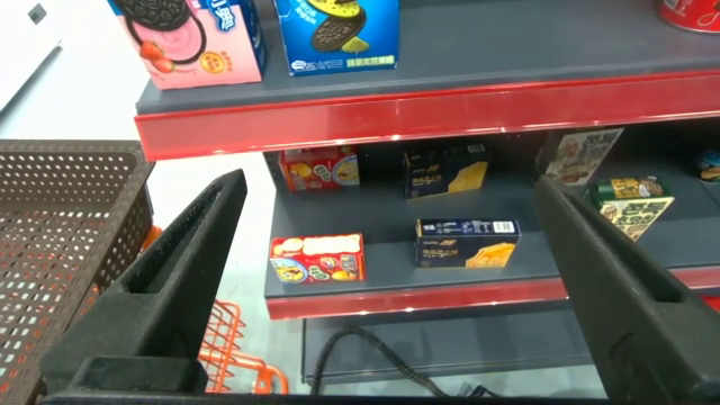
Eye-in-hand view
**Question:** I need to know which is nearer the camera, the red box seen at 317,257 or the spot at pixel 470,380.
**Answer:** the red box seen at 317,257

**Question:** Need to know if the spot at pixel 222,73 is further from the camera than the spot at pixel 332,216.
**Answer:** no

**Question:** Can you tell if the spot at pixel 383,69 is closer to the camera than the spot at pixel 380,223?
**Answer:** yes

